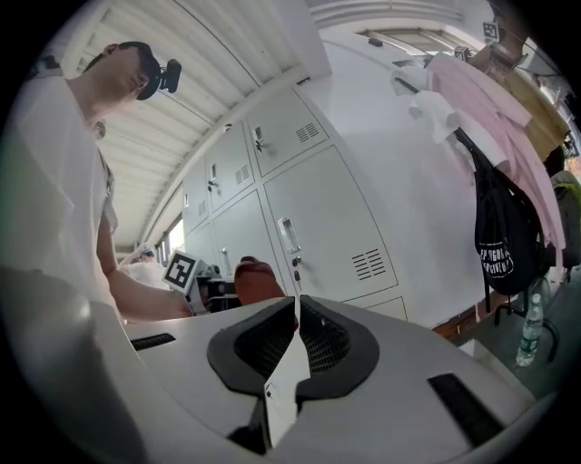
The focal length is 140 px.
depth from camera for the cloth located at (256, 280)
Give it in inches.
8.0 in
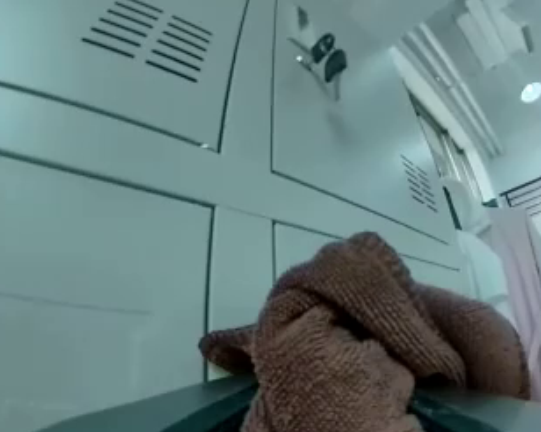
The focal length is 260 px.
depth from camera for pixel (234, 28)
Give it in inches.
7.6 in
